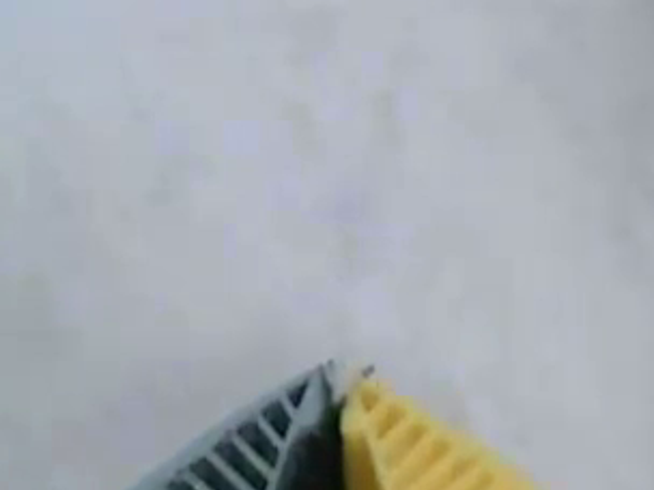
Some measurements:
distance camera to the spot at pixel (x=562, y=84) (m) ... 0.16
estimated depth of the spot at pixel (x=371, y=1) (m) ... 0.18
the spot at pixel (x=35, y=286) camera depth (m) ... 0.19
the spot at pixel (x=29, y=237) camera range (m) ... 0.20
dist the spot at pixel (x=340, y=37) to the spot at pixel (x=575, y=11) (m) ... 0.04
distance from camera to the spot at pixel (x=340, y=37) (m) ... 0.18
